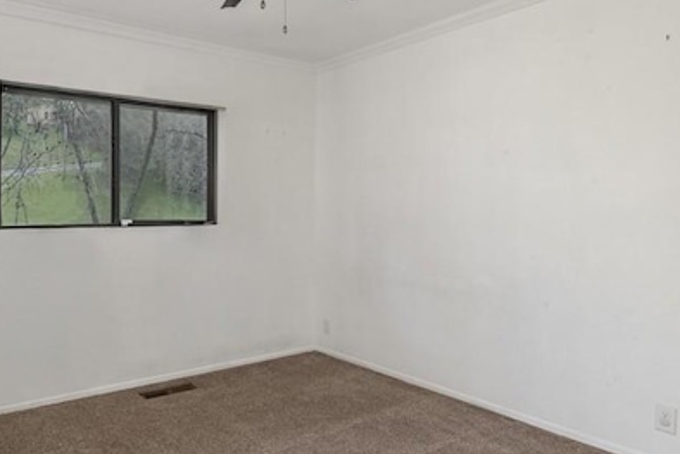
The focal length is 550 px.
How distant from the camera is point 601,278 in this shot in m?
3.04

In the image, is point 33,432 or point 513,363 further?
point 513,363

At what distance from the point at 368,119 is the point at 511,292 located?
5.42 feet

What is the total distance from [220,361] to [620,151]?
9.52 ft

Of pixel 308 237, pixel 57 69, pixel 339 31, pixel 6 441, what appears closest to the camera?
pixel 6 441

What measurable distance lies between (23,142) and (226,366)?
84.0 inches

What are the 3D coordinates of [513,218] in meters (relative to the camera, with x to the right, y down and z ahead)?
(1.00, -0.05, 3.40)

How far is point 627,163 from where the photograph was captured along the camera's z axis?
9.64 feet

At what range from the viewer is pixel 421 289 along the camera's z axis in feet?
12.8

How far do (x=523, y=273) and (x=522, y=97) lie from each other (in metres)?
1.02

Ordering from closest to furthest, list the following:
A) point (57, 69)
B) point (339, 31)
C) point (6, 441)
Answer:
point (6, 441) < point (57, 69) < point (339, 31)

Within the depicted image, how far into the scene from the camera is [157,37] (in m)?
3.59

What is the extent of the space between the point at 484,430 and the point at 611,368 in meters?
0.72

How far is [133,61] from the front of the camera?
3.50 m

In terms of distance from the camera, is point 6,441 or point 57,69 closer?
point 6,441

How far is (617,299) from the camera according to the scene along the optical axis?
299 cm

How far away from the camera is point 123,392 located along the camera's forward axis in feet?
11.3

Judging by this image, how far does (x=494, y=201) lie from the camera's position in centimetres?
348

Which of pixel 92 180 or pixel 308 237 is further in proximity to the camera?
pixel 308 237

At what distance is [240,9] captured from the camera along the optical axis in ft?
10.7

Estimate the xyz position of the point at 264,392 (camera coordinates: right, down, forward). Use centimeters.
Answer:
(-51, 109, 360)

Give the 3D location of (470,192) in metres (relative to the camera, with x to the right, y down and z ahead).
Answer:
(0.80, -0.22, 3.60)

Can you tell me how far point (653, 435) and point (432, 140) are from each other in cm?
203
